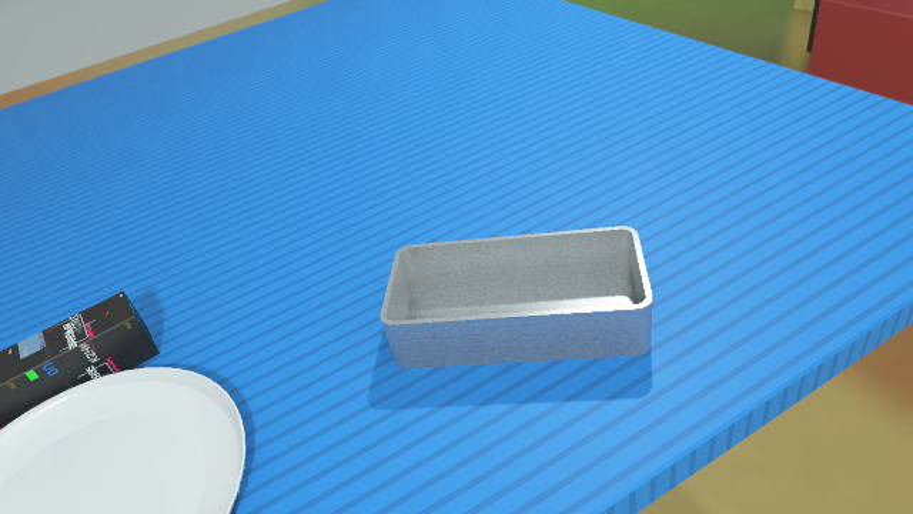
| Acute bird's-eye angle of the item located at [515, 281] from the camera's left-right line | 5 deg |
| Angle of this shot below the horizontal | 38 deg |
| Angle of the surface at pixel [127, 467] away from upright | 90 deg |
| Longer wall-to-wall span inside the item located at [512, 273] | 17 centimeters |
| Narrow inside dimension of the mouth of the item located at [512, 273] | 8 centimeters |
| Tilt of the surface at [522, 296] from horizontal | 0 deg |
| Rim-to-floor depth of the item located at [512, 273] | 4 centimeters |
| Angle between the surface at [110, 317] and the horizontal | 0 deg |
